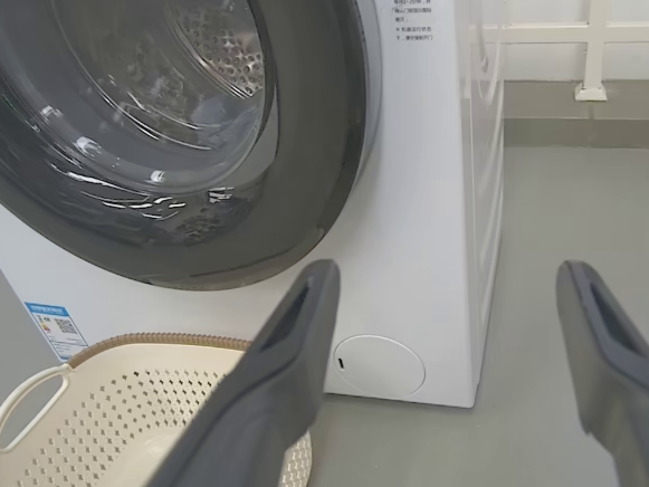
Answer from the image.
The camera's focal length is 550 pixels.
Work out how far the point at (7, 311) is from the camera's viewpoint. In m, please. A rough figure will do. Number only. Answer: 0.96
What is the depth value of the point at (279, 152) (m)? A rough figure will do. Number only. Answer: 0.44
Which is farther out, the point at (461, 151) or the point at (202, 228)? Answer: point at (202, 228)
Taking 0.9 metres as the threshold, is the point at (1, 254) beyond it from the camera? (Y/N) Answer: N.
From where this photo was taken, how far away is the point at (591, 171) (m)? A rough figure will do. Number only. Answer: 0.97
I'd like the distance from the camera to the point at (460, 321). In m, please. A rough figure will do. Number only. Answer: 0.52
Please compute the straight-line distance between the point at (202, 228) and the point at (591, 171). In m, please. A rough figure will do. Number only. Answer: 0.77
